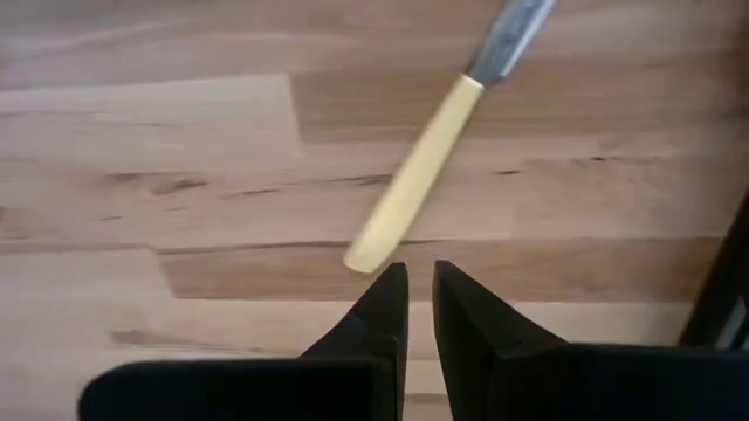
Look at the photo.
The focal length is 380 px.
- If a printer prints this photo starting from its bottom edge, which of the yellow-handled knife located at (519, 22) or the pale cream utensil handle located at (396, 209) gets printed first? Format: JSON
- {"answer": "the pale cream utensil handle"}
- If crop_x is updated from the pale cream utensil handle located at (396, 209)'s center x to the yellow-handled knife located at (519, 22)'s center x, does the crop move toward the right or left? Format: JSON
- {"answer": "right"}
- Would swinging the camera left bring the yellow-handled knife located at (519, 22) closer to the middle of the image? Format: JSON
- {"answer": "no"}
